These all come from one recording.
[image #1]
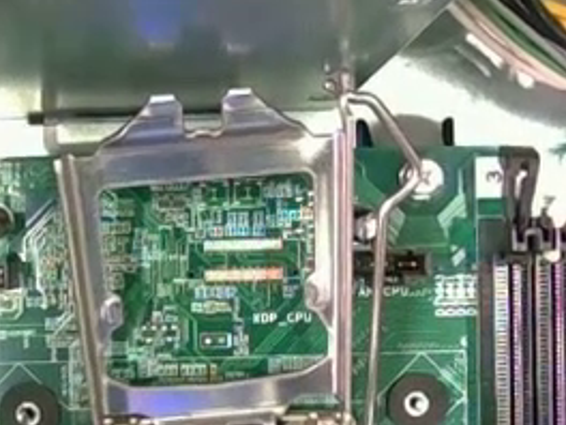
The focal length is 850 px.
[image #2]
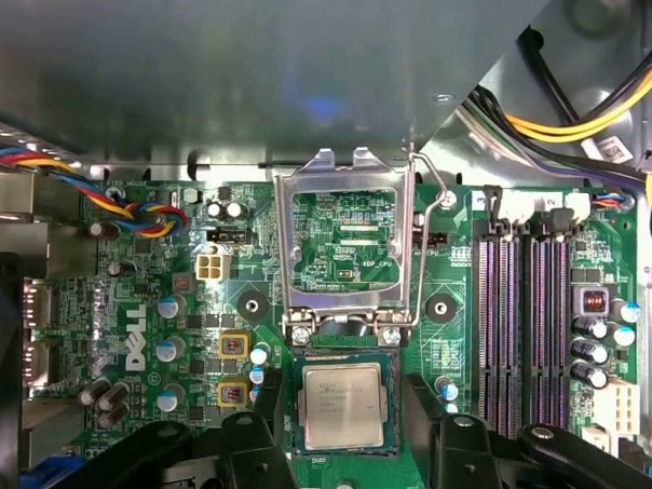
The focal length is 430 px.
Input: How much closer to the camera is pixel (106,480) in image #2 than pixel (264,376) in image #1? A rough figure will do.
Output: 8 centimetres
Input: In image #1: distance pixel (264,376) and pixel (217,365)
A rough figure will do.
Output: approximately 1 centimetre
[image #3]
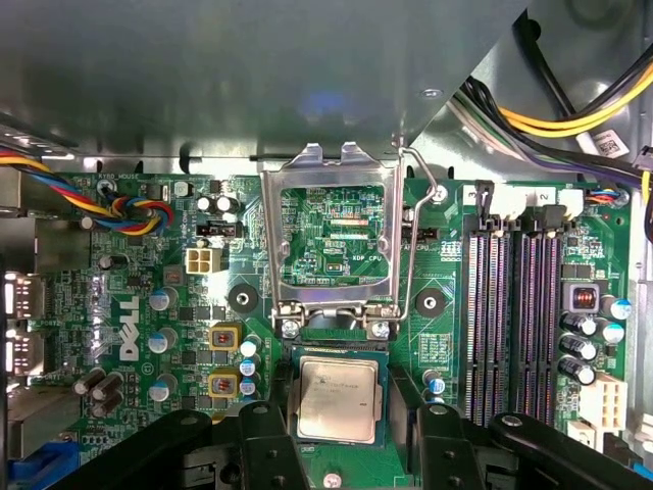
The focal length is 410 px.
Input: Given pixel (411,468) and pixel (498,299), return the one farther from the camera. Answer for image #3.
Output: pixel (498,299)
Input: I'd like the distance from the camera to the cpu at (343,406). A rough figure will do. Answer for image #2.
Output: approximately 16 centimetres
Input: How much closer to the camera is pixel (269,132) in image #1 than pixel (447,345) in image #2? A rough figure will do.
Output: 3 centimetres
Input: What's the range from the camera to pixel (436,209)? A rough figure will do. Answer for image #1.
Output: approximately 17 centimetres
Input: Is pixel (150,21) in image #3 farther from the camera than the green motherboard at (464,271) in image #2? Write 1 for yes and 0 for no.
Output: 0
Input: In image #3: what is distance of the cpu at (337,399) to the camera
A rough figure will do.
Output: approximately 16 centimetres
